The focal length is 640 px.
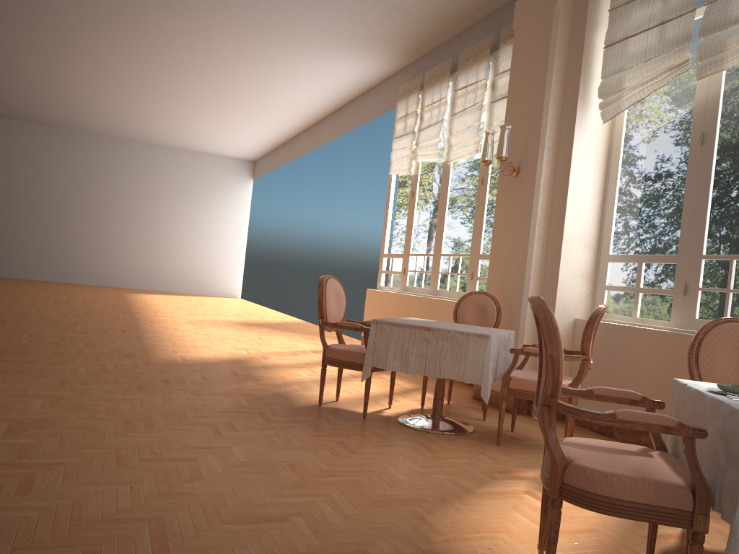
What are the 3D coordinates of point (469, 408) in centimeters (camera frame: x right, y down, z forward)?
(79, 98, 505)

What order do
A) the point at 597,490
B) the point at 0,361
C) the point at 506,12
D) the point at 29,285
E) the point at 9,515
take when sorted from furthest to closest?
the point at 29,285 → the point at 506,12 → the point at 0,361 → the point at 9,515 → the point at 597,490

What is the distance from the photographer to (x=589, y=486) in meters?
1.91

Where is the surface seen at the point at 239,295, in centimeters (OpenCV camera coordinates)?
(-377, 31, 1854)

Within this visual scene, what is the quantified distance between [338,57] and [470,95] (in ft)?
9.00

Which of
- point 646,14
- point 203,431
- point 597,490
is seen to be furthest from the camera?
point 646,14

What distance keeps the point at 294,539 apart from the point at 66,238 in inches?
654

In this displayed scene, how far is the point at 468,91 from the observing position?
7080 mm

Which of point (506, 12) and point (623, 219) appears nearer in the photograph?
point (623, 219)

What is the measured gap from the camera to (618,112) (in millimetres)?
4664

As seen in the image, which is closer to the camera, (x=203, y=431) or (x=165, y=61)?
(x=203, y=431)

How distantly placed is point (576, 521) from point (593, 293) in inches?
103

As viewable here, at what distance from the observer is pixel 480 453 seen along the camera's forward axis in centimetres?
368

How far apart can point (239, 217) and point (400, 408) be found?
14548 millimetres

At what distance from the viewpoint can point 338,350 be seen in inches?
172

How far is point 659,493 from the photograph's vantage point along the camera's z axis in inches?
72.8

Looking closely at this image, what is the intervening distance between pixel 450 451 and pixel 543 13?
141 inches

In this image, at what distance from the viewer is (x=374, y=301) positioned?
8685 mm

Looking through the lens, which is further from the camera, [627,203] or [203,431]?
[627,203]

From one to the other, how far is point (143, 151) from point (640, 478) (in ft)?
57.4

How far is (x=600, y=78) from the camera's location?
4.93 metres

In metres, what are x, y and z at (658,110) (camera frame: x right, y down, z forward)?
(2.07, -1.25, 4.59)

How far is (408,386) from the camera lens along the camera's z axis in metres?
5.83
